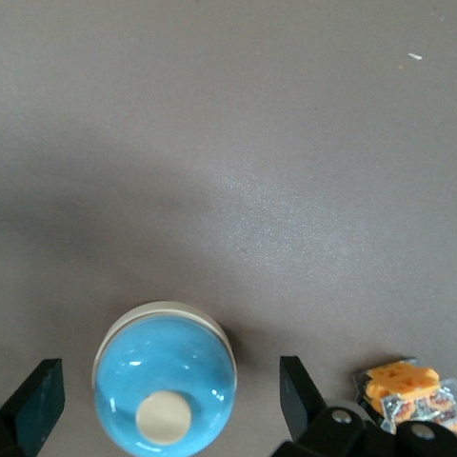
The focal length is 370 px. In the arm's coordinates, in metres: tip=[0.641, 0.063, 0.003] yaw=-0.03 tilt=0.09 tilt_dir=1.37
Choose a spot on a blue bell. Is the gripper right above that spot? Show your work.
Blue bell: at (165, 391)
Where the gripper would land: (171, 364)
Gap right in the picture: about 0.000 m
Gap up in the picture: about 0.002 m
Picture right, in the arm's axes = (cos(yaw), sin(yaw)) = (cos(-0.03), sin(-0.03)) = (1.000, -0.030)
Picture up, in the arm's axes = (-sin(yaw), cos(yaw)) = (0.030, 1.000)
Move = gap right * picture right + gap up * picture up = 0.000 * (1.000, -0.030) + 0.002 * (0.030, 1.000) = (0.000, 0.002) m
Goal = tip + move = (0.641, 0.063) + (0.000, 0.002) = (0.641, 0.065) m
Distance to move = sqrt(0.000^2 + 0.002^2) = 0.002 m
Lined up (within 0.02 m)? 0.002 < 0.02, so yes
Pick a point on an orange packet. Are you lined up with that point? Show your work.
Orange packet: at (407, 391)
Where the gripper would land: (171, 364)
Gap right in the picture: about 0.097 m
Gap up in the picture: about -0.008 m
Picture right, in the arm's axes = (cos(yaw), sin(yaw)) = (cos(-0.03), sin(-0.03)) = (1.000, -0.030)
Picture up, in the arm's axes = (-sin(yaw), cos(yaw)) = (0.030, 1.000)
Move = gap right * picture right + gap up * picture up = 0.097 * (1.000, -0.030) + (-0.008) * (0.030, 1.000) = (0.097, -0.011) m
Goal = tip + move = (0.641, 0.063) + (0.097, -0.011) = (0.738, 0.052) m
Distance to move = sqrt(0.097^2 + (-0.011)^2) = 0.098 m
Lined up (within 0.02 m)? 0.098 >= 0.02, so no
